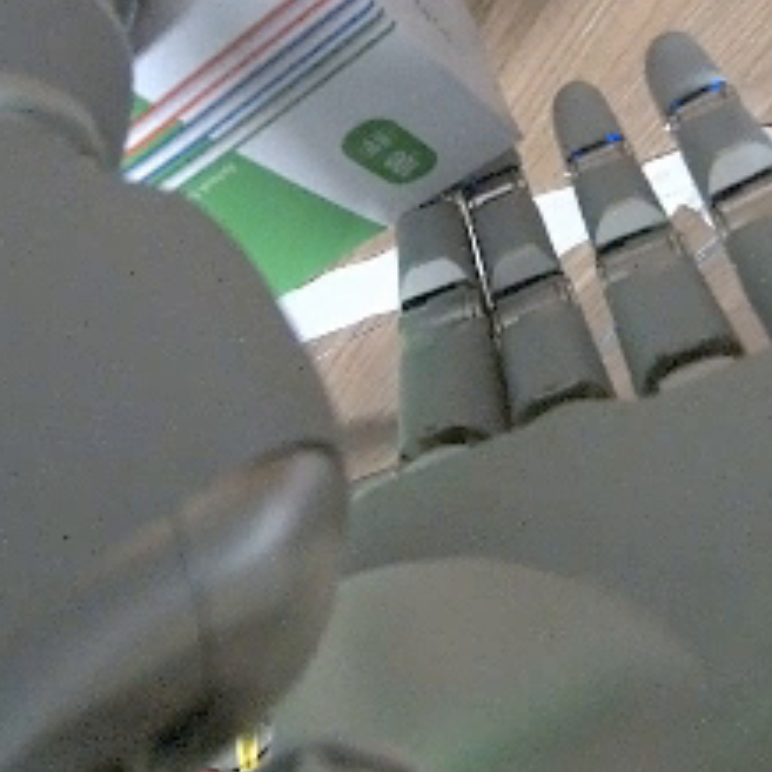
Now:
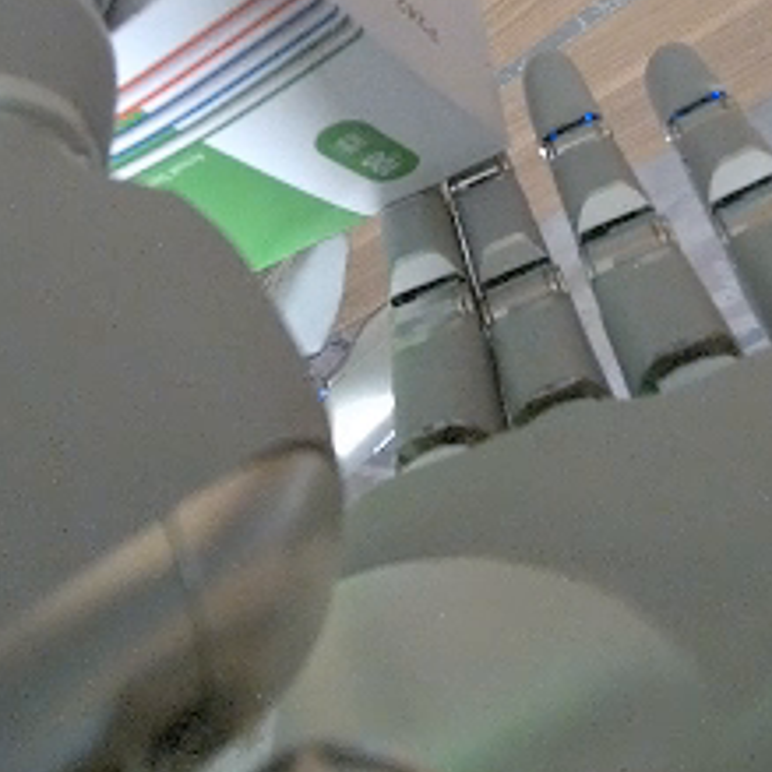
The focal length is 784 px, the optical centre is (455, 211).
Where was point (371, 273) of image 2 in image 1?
hidden
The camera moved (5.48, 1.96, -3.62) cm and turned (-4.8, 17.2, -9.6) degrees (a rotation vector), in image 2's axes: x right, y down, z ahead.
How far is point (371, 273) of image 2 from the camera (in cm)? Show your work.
Match in image 1: hidden, so can't triangulate
Depth by eye ≈ 70.3 cm
